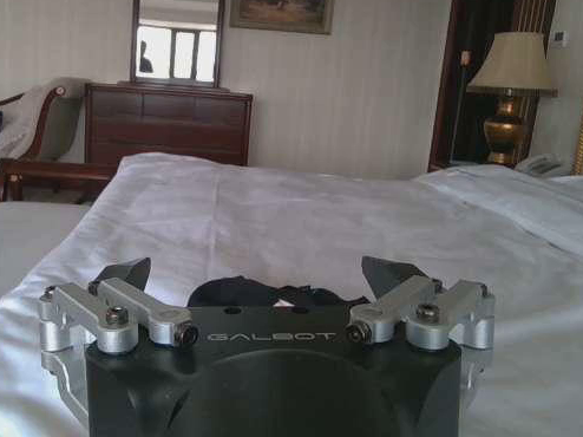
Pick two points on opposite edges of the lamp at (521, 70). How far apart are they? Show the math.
Actual size: about 59.2 cm
Endpoints: (486, 137), (542, 34)
Size in pixels = sqrt((542 - 486)^2 + (137 - 34)^2) = 117 px
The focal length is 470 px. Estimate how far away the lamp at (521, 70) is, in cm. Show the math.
Distance = focal length * actual size / size in pixels = 470 * 59.2 / 117 = 237.8 cm
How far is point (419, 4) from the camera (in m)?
3.702
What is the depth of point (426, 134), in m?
3.866
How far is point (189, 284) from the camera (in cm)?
70.0
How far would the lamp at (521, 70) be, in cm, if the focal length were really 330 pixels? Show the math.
Distance = focal length * actual size / size in pixels = 330 * 59.2 / 117 = 167.0 cm
